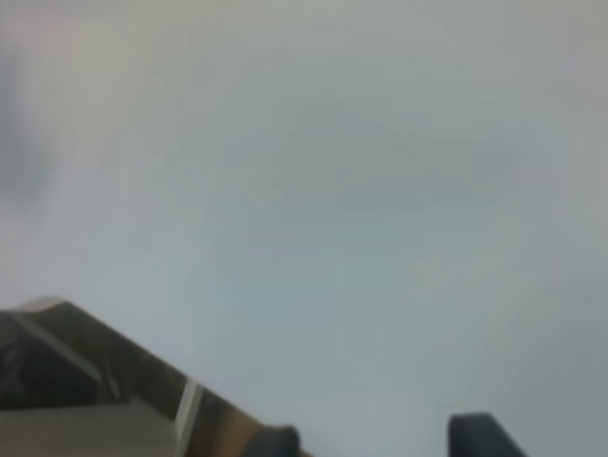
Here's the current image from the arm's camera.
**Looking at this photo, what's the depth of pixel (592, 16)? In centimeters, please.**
25.8

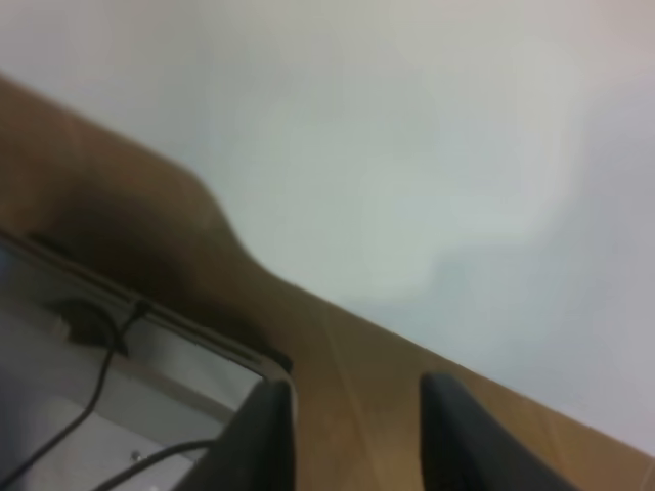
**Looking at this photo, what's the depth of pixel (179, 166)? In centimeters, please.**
28.9

